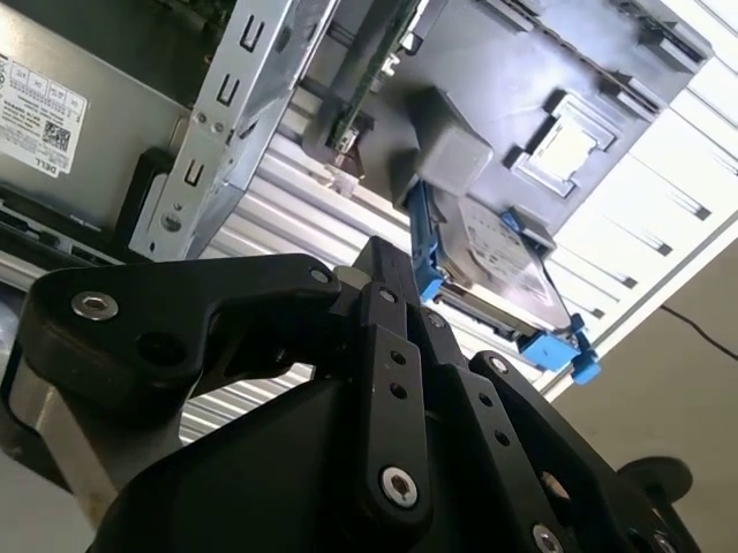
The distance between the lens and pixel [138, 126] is 0.193 m.
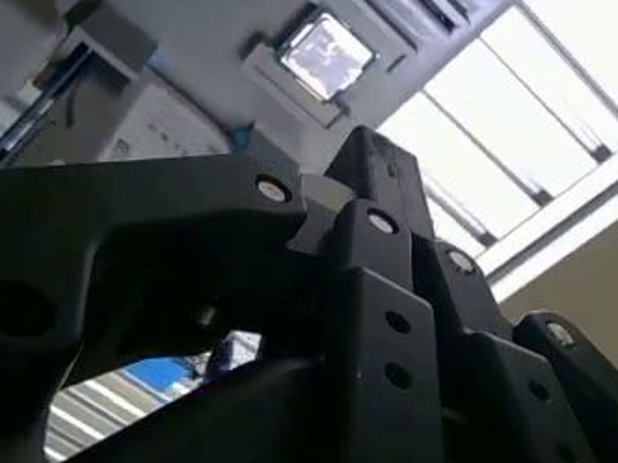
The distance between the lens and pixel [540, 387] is 0.092 m.
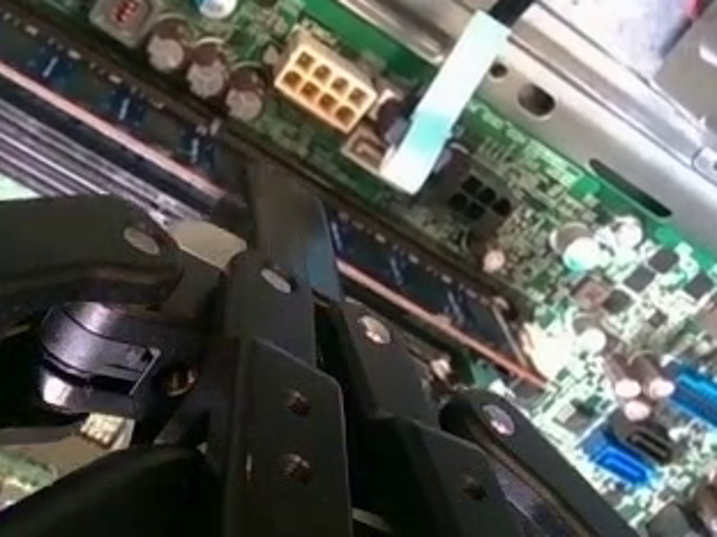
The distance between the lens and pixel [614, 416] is 0.238 m.
